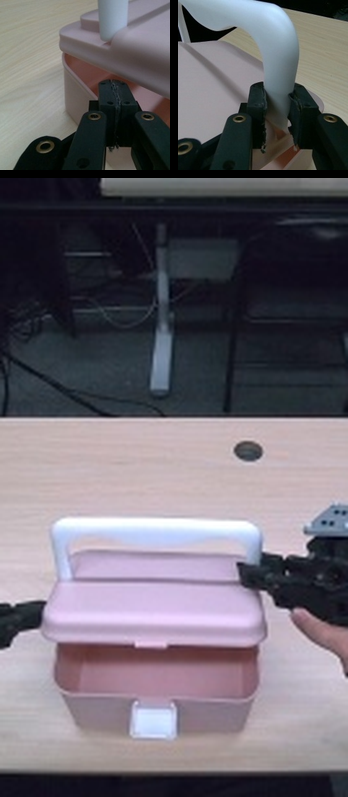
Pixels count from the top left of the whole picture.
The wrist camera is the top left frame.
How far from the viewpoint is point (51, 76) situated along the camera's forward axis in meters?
0.30

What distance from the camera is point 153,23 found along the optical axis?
8.9 cm

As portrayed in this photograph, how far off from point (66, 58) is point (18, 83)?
0.15 metres

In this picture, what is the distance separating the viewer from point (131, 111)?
7.9 centimetres

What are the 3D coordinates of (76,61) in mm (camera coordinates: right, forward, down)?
(-11, 198, -29)

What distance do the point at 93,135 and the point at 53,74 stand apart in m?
0.26

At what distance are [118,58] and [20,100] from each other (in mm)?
214

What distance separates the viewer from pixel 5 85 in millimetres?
284

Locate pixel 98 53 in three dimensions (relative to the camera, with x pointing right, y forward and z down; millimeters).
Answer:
(11, 121, -25)

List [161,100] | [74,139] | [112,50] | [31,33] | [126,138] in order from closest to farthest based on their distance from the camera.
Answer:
[74,139] → [126,138] → [112,50] → [161,100] → [31,33]

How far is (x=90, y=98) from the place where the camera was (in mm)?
151

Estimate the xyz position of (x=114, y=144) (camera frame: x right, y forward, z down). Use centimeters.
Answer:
(1.6, 8.3, 3.3)

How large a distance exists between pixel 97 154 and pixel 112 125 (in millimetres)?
32

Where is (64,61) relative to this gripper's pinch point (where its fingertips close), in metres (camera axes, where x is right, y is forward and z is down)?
(-0.041, 0.053, -0.032)

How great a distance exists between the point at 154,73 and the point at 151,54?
0.01 m

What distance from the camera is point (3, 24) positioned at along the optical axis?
368mm

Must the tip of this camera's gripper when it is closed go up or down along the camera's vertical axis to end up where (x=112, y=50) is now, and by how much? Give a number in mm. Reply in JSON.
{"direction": "up", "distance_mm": 32}

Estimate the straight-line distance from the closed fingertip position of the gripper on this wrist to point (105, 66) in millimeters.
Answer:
22

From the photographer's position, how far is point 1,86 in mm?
282

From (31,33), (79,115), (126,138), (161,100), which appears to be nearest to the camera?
(126,138)

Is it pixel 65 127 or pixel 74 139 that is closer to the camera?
pixel 74 139

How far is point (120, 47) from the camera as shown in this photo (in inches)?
4.11

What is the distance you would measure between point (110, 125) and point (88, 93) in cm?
6.5

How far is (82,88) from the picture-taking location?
157mm

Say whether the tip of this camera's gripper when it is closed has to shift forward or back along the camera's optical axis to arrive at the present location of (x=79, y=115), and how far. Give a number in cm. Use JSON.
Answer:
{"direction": "forward", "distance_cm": 10.8}

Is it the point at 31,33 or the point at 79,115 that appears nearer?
the point at 79,115

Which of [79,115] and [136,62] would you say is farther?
[79,115]
